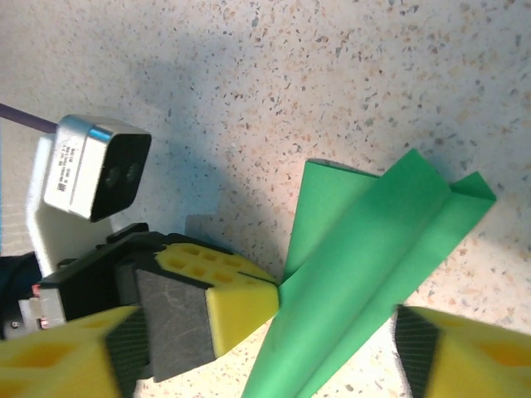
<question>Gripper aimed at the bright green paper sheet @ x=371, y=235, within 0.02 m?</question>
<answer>no</answer>
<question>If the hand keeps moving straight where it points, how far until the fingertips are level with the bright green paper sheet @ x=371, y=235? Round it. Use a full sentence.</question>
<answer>The forward offset of the bright green paper sheet @ x=371, y=235 from the gripper's fingertips along the gripper's axis is 4 cm.</answer>
